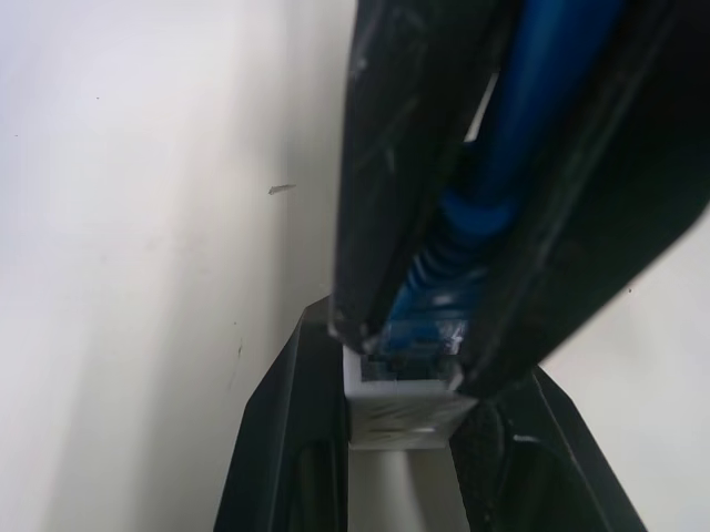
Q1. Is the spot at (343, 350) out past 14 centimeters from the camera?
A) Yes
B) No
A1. B

